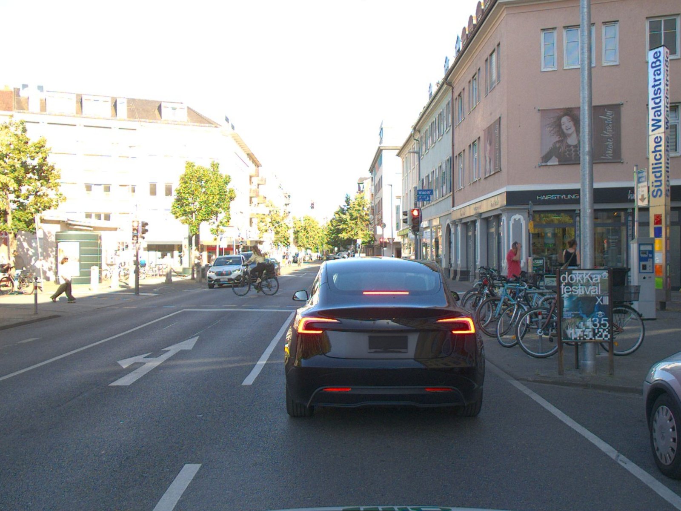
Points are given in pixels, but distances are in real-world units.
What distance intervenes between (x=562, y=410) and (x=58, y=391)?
18.2 ft

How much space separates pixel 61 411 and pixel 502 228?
22.9 m

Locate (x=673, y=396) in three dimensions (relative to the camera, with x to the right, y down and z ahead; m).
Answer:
(2.36, 0.95, 4.81)

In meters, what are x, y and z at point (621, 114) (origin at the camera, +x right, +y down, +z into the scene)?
(10.66, -5.11, 25.77)

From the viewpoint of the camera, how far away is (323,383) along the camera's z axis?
568 centimetres

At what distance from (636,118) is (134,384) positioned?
2304 centimetres

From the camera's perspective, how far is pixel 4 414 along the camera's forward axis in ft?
22.4

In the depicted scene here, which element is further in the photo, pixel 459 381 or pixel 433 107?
pixel 433 107

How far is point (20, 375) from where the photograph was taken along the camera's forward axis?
9.22m

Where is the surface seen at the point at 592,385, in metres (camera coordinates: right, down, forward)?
(2.93, 1.44, 7.92)

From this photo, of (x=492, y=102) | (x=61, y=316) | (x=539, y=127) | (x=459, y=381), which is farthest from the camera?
(x=492, y=102)

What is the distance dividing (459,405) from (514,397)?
69.3 inches

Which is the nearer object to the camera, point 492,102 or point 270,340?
point 270,340

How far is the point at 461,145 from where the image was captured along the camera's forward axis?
121 ft

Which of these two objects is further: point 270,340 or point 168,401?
point 270,340

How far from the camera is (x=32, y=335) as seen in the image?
576 inches

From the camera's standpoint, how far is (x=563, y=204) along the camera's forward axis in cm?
2650

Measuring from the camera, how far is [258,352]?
10711 mm

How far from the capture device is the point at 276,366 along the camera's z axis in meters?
9.44

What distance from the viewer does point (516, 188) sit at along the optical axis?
27.1 meters

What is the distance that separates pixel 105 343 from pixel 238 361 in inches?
143

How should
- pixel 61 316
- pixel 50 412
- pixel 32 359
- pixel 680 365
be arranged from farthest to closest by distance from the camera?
pixel 61 316
pixel 32 359
pixel 50 412
pixel 680 365

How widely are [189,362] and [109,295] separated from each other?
20470 mm
